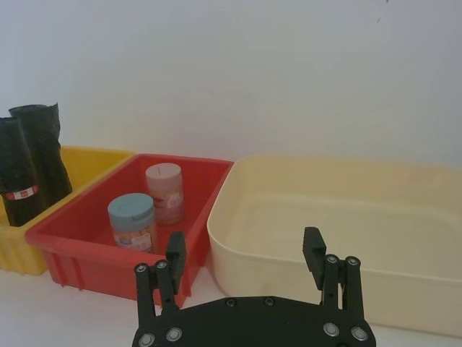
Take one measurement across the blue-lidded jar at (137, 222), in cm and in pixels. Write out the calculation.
Real size ≈ 4.4 cm
Edges: (111, 225), (153, 221)
Size in pixels = sqrt((153 - 111)^2 + (225 - 221)^2) = 42 px
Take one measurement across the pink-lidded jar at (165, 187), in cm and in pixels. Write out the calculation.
Real size ≈ 8.8 cm
Edges: (162, 163), (170, 224)
Size in pixels = sqrt((170 - 162)^2 + (224 - 163)^2) = 62 px
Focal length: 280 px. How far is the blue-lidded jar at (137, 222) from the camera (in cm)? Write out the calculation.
Distance from the camera = focal length * real size / size in pixels = 280 * 4.4 / 42 = 29.3 cm
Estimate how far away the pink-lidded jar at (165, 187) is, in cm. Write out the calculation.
Distance from the camera = focal length * real size / size in pixels = 280 * 8.8 / 62 = 39.7 cm
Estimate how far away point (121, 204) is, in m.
0.311
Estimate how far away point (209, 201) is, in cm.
34.7
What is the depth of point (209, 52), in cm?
45.7
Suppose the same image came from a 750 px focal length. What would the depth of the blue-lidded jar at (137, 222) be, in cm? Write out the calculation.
Distance from the camera = focal length * real size / size in pixels = 750 * 4.4 / 42 = 78.6 cm
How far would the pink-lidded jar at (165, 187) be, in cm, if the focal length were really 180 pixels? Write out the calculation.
Distance from the camera = focal length * real size / size in pixels = 180 * 8.8 / 62 = 25.5 cm
